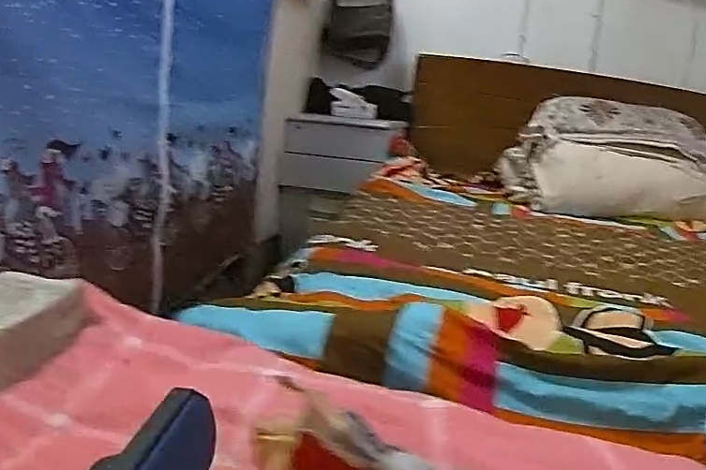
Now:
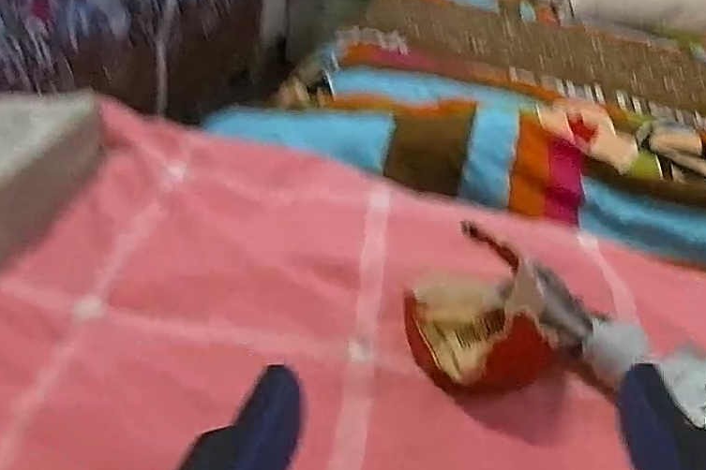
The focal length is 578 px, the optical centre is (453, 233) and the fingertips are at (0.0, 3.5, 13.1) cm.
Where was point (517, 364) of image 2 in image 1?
out of view
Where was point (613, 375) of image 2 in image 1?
out of view
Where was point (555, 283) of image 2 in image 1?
[362, 424]
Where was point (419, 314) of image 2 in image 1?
[262, 438]
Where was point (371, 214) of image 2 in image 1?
[262, 381]
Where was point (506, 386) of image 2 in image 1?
out of view
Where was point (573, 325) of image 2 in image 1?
[368, 453]
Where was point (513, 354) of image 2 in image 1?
[311, 464]
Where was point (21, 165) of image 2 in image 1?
[23, 319]
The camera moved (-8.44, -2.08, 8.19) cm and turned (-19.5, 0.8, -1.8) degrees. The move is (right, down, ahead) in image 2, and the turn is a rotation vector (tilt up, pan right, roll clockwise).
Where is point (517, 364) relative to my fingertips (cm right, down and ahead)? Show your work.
In image 1: out of view, so can't triangulate
Depth by eye ≈ 17.3 cm
Right of the camera = (x − centre x) × depth / focal length = (517 − 453) × 17.3 / 578 = 1.9 cm
Down from the camera = (y − centre y) × depth / focal length = (364 − 233) × 17.3 / 578 = 3.9 cm
From the fingertips = (right, down, depth) − fingertips = (1.9, 3.9, 17.3) − (0.0, 3.5, 13.1) = (1.9, 0.4, 4.2) cm
Between the fingers? no
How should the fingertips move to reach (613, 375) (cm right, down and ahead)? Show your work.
In image 1: out of view, so can't triangulate
Depth by eye ≈ 18.7 cm
Right of the camera ≈ 5.5 cm
Down from the camera ≈ 4.9 cm
From the fingertips = (right, down, depth) − fingertips = (5.5, 4.9, 18.7) − (0.0, 3.5, 13.1) = (5.5, 1.4, 5.6) cm
Between the fingers? no
